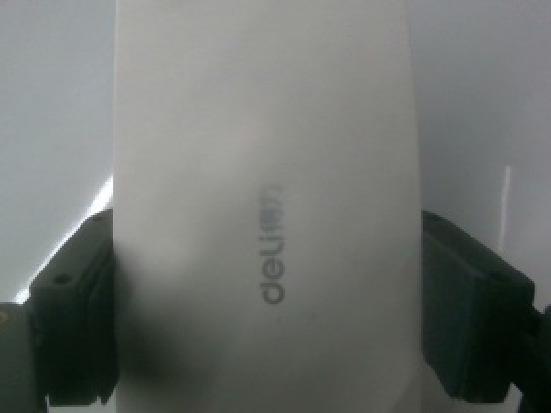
**Estimate how far the surface at (x=237, y=340) lies from the eraser located at (x=266, y=210) in the physical scene. Measure in cm. Digits only.**
2.7

**The surface at (x=123, y=196) closer than 10 centimeters to the lens?**
yes

**If I drew a straight line from the surface at (x=513, y=287) to the surface at (x=291, y=280), how long would it be (cm)? Digits only.**
3.7

**Find the depth of the surface at (x=169, y=49). Measure in cm. Digits only.**
8.5

**Say how far the surface at (x=169, y=49) is from the surface at (x=451, y=324). Measure in cm. Digits only.**
7.6

**Has the eraser located at (x=266, y=210) got more than 10 centimeters of space between it and the camera?**
no

**From where this photo was taken, how far away is the surface at (x=237, y=340) (cm)? Digits only.**
8.3

**camera to the surface at (x=513, y=287) distance pls
Measure in cm. Digits only.**
7.3

